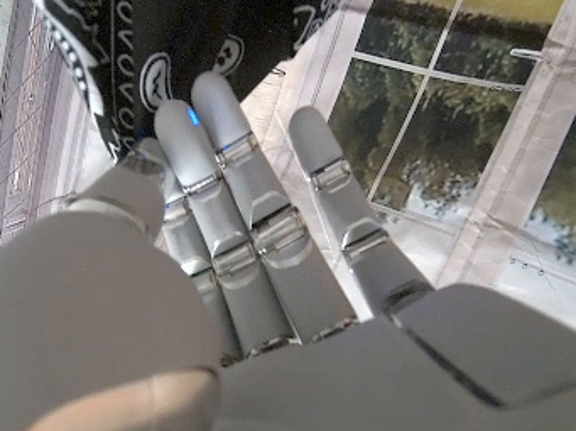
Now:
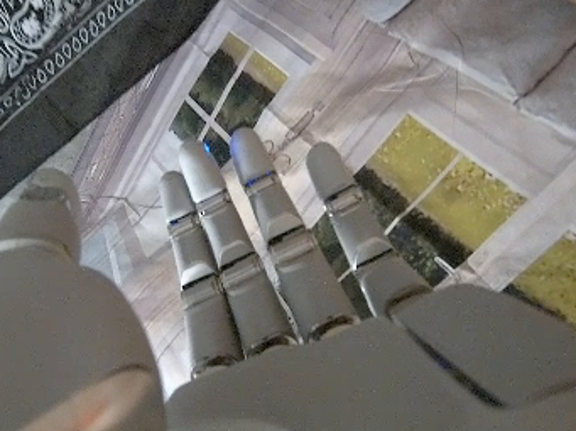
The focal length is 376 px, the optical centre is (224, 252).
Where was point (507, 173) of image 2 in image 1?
out of view
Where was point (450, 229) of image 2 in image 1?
[511, 14]
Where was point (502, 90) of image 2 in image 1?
out of view
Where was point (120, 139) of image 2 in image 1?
[39, 125]
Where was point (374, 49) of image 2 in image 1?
out of view
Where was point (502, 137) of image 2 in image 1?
out of view
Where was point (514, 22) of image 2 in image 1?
out of view
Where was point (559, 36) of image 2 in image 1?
out of view
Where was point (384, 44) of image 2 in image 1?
out of view
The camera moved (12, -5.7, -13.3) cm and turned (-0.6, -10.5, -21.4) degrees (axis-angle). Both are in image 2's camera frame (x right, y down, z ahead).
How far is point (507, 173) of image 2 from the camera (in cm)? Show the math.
Same point in image 1: out of view, so can't triangulate
Estimated depth ≈ 38.7 cm
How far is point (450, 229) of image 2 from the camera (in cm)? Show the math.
Same point in image 1: (511, 14)
Lens distortion: small, but non-square pixels can throw off triangulation
Estimated depth ≈ 40.8 cm
